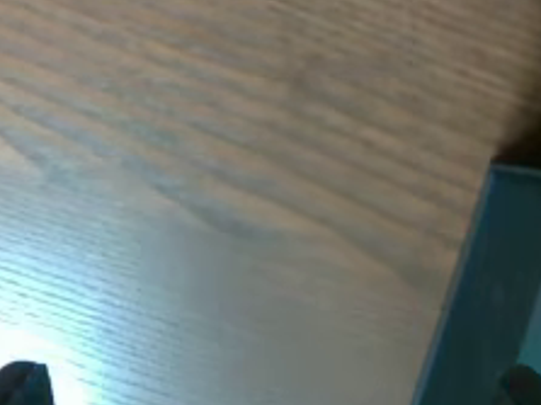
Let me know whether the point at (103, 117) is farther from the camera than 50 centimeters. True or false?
false
